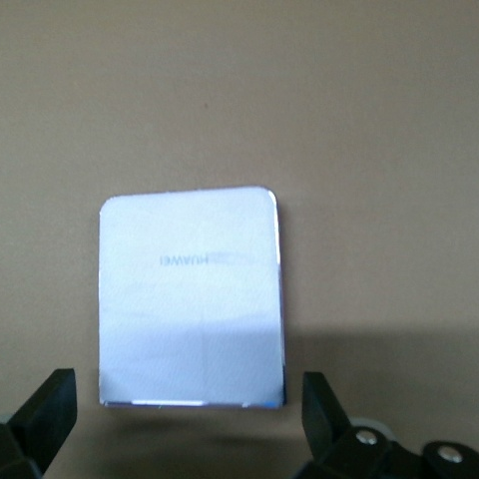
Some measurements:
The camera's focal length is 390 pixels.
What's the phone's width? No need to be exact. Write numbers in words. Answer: seventy-five millimetres
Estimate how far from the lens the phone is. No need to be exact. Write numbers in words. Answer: one hundred fifty-five millimetres
